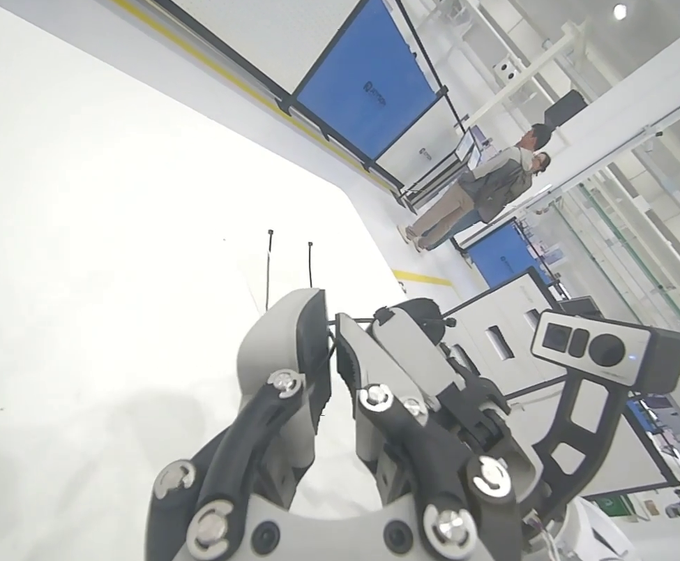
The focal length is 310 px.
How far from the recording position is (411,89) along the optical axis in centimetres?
263.2

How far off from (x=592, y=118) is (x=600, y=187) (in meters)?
1.130

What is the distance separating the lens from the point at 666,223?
339.6cm

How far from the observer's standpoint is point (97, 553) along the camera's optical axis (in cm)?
14.1

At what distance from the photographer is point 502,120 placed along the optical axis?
3711 mm

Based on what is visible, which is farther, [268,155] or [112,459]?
[268,155]

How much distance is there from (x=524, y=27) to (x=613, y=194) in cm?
201.4

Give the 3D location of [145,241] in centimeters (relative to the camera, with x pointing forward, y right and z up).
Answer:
(24.5, -15.9, 3.0)

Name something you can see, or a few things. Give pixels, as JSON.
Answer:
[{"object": "zip tie", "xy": [332, 346]}]

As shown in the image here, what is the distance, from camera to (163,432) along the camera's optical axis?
7.49 inches

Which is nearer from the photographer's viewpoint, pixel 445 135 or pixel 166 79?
pixel 166 79

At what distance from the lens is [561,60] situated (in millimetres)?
3438

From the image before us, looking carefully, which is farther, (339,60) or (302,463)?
(339,60)

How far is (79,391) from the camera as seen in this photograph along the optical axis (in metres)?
0.165

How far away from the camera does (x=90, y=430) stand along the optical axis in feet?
0.529

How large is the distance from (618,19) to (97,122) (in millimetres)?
4558

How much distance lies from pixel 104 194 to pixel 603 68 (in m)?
4.767

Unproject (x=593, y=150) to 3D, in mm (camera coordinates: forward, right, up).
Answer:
(2740, 2069, 1056)
